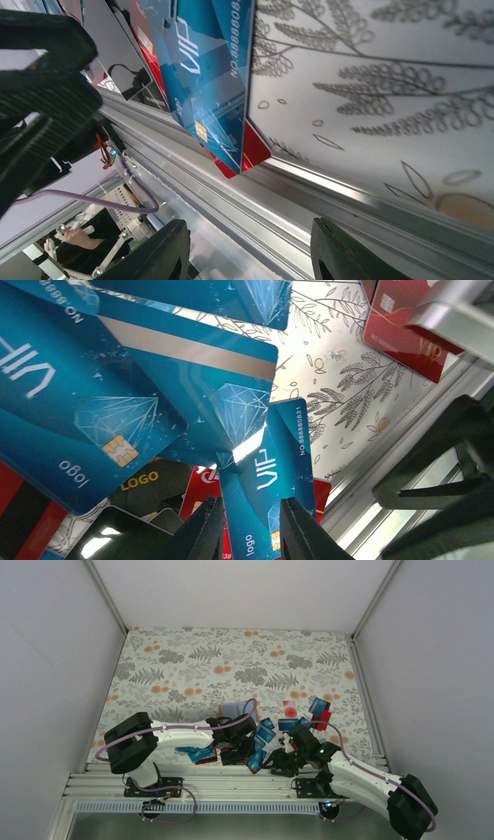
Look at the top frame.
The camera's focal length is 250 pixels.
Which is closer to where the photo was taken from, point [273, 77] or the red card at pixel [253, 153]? point [273, 77]
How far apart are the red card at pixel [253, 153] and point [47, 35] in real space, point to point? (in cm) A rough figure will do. about 8 centimeters
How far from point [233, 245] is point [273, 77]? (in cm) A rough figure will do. about 17 centimeters
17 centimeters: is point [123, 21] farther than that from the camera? no
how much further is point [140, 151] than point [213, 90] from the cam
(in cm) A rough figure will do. about 19 centimeters
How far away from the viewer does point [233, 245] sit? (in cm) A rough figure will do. about 20 centimeters
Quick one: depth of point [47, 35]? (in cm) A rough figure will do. about 8 centimeters
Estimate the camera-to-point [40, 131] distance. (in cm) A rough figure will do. about 8 centimeters
